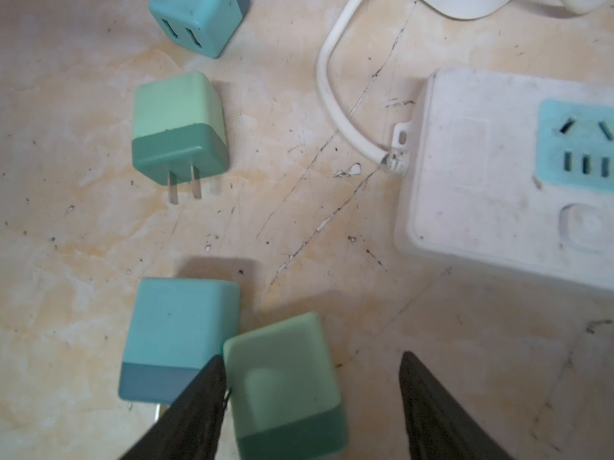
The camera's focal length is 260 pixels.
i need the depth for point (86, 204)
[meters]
Around 0.154 m.

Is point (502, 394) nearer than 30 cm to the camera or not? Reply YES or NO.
YES.

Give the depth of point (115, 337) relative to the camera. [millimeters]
Around 136 mm.

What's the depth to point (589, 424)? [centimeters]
I'd say 10.6 cm.

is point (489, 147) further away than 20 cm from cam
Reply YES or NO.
NO.

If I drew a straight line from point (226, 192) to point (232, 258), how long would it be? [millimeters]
My estimate is 35 mm.

